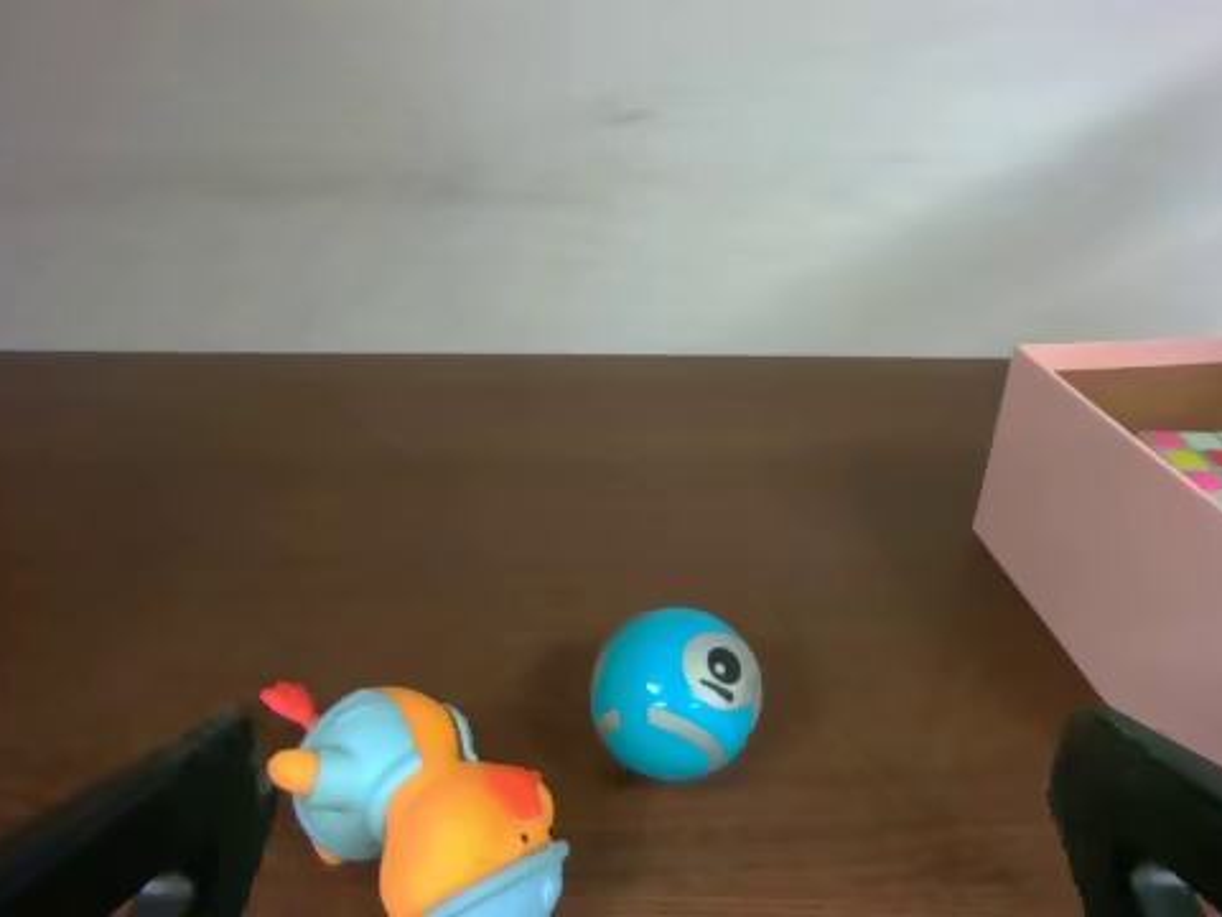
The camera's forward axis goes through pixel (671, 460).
**Question:** Tell me the x, y and z of the blue ball as seen from the camera, in cm, with x right, y down, z forward.
**Answer:** (0.2, 7.6, 25.9)

